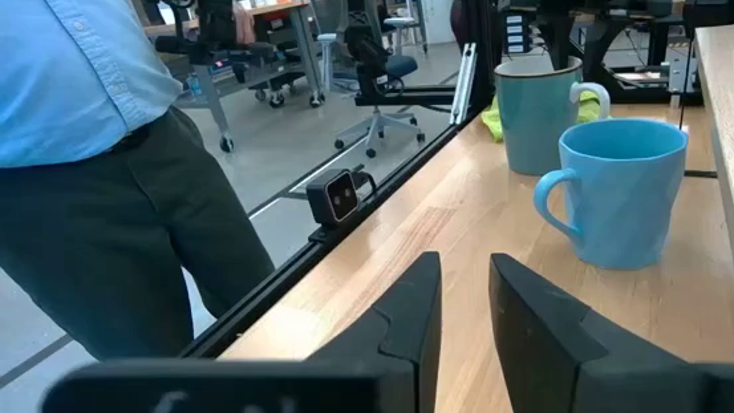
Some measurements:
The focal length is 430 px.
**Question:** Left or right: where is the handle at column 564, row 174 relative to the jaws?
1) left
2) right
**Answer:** 2) right

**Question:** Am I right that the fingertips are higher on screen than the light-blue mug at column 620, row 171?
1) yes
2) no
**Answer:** 2) no

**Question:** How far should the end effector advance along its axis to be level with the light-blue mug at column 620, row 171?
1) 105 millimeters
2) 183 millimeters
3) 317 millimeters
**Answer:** 2) 183 millimeters

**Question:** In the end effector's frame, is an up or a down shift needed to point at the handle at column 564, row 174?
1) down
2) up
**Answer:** 1) down

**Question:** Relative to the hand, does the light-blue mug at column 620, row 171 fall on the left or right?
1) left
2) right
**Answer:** 2) right

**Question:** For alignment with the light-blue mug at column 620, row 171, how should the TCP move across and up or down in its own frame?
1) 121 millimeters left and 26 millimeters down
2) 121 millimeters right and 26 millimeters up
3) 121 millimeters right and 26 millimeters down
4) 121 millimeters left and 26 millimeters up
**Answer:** 3) 121 millimeters right and 26 millimeters down

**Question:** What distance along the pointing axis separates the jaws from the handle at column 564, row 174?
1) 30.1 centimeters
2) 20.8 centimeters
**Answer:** 2) 20.8 centimeters

